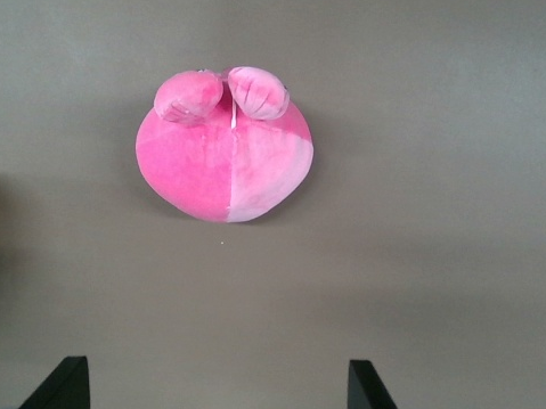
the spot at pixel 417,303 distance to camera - 592 millimeters
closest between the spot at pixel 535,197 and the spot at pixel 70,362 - The spot at pixel 70,362
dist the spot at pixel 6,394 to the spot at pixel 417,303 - 577 millimeters
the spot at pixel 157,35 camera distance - 514 millimeters
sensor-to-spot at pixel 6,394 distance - 587 millimeters
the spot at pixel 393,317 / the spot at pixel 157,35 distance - 465 millimeters
